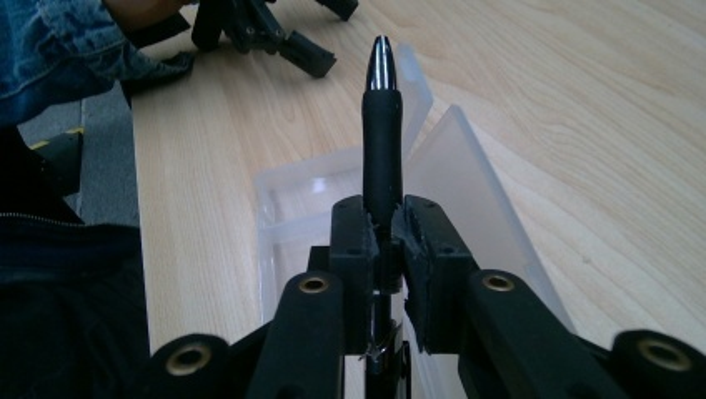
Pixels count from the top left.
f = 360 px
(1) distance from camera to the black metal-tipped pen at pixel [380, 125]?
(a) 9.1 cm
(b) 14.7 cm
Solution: (a)
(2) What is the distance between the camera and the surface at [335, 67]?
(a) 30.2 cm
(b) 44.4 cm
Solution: (a)
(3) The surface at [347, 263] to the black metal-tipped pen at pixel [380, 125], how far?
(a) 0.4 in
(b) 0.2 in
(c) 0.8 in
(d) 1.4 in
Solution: (d)
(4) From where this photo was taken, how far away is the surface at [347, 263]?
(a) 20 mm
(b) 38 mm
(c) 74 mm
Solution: (c)
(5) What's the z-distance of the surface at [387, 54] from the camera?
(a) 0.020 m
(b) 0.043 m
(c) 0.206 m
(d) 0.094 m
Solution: (d)
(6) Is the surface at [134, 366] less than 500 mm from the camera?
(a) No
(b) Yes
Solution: (b)
